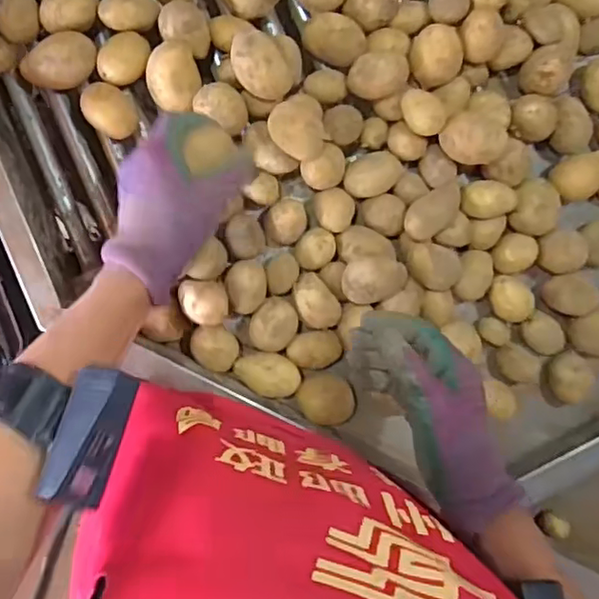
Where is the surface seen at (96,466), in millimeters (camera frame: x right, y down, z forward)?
(-106, 85, 313)

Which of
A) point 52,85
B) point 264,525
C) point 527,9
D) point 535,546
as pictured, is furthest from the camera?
point 527,9

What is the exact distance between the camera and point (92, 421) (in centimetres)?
31.1

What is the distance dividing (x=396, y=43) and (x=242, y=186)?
18.7 cm

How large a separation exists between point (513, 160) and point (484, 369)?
198mm

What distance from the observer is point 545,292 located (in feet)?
1.979

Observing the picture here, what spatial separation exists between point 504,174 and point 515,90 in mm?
90

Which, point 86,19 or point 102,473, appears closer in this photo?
point 102,473

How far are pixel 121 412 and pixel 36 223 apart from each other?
0.261m

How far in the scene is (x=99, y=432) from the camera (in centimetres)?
31.3

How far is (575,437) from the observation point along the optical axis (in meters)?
0.623

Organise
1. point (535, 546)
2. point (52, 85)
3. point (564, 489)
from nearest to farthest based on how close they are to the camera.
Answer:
point (535, 546), point (52, 85), point (564, 489)

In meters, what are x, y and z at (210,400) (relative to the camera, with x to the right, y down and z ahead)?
(-0.073, 0.077, 0.485)

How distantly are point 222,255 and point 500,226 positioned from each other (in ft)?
0.826

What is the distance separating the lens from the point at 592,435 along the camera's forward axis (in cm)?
62.4

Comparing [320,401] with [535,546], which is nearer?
[535,546]

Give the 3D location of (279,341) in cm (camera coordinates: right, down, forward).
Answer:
(-2.1, 3.3, 53.9)

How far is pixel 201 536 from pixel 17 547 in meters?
0.110

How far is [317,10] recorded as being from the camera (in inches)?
19.90

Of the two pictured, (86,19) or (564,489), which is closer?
(86,19)

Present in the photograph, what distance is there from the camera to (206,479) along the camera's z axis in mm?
337

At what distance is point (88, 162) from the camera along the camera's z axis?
521 mm

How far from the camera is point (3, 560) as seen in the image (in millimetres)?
308
